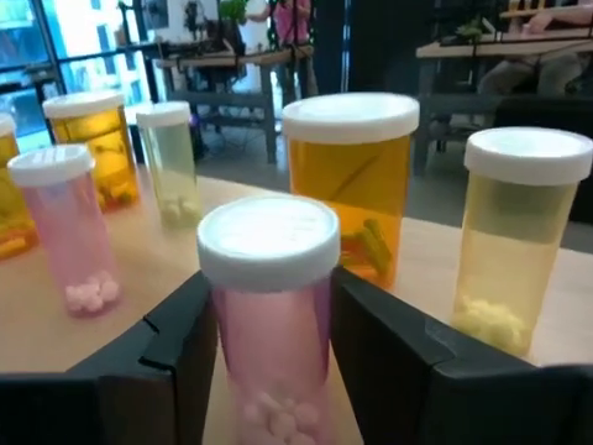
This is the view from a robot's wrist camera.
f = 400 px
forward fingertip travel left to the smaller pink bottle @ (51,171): 2.9 cm
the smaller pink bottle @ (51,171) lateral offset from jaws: 7.1 cm left
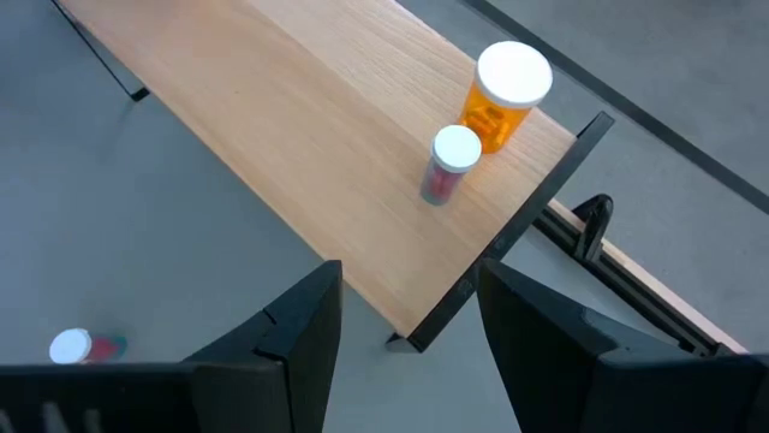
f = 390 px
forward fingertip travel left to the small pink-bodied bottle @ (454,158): 11.3 cm
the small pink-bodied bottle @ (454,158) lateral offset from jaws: 2.9 cm right
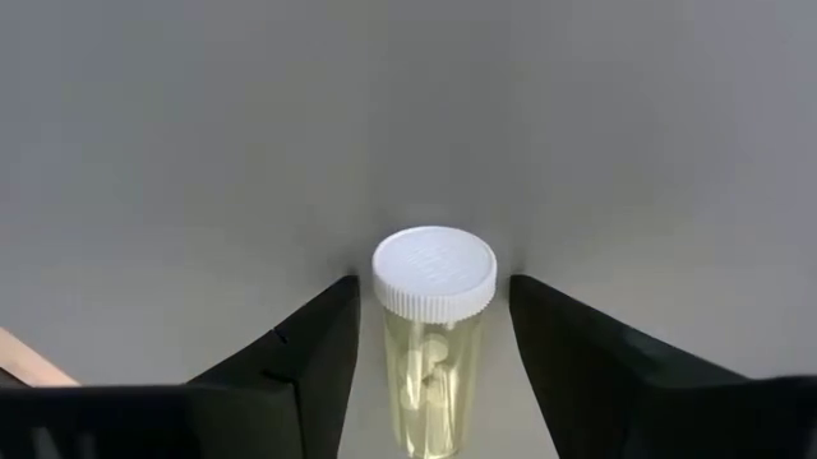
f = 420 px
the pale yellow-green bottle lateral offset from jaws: 0.5 cm left
